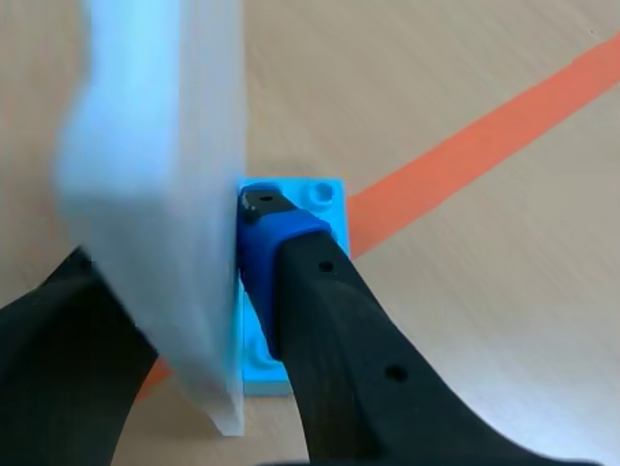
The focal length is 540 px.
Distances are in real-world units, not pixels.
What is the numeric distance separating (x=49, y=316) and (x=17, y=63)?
0.177 m

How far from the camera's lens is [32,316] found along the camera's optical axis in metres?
0.076

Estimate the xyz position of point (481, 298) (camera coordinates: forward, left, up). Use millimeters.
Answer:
(192, -59, -22)

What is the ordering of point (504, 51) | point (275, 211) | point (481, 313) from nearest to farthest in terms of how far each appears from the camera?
point (275, 211) → point (481, 313) → point (504, 51)

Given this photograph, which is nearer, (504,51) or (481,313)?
(481,313)

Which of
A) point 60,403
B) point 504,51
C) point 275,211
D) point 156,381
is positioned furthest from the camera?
point 504,51

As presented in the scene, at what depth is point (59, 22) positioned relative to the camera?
22.3 centimetres

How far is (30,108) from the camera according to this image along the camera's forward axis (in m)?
0.200

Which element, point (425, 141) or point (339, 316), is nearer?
point (339, 316)

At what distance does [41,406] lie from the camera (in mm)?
73

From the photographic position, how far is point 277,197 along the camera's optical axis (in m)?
0.124

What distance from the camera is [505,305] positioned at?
19.1cm

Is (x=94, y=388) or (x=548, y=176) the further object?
(x=548, y=176)

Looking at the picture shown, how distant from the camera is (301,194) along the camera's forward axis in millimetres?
163

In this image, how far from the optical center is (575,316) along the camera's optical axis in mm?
193

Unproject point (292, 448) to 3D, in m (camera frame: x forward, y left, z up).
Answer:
(0.161, 0.005, -0.063)

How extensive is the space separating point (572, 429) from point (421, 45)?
167 millimetres

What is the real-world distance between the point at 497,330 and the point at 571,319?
0.028 meters

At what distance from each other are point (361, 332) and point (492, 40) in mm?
223

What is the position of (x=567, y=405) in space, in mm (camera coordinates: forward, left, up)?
(179, -82, -54)

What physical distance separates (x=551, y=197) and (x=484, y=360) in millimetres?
76

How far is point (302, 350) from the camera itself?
96 mm

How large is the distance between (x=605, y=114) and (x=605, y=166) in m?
0.030
